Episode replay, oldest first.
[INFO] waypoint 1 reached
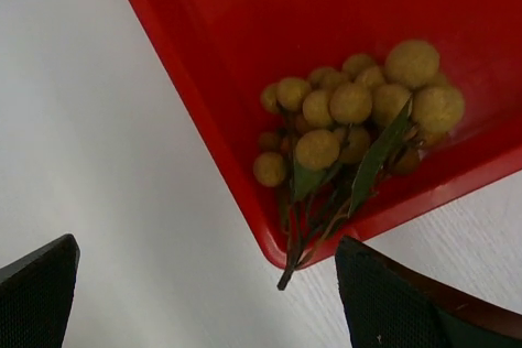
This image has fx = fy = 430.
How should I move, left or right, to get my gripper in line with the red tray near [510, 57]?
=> right
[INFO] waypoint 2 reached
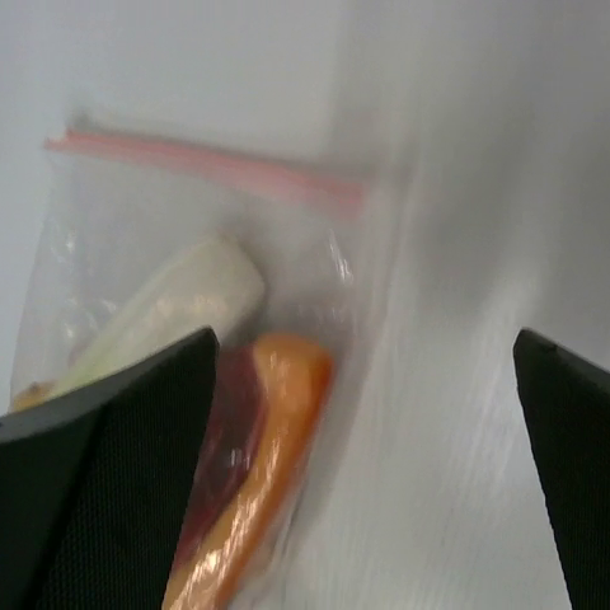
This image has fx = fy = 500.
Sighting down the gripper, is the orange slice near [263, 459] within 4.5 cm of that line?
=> no
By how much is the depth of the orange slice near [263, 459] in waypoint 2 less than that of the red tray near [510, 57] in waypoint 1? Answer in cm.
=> 6.0
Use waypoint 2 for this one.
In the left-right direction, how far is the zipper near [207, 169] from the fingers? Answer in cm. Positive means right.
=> -9.2
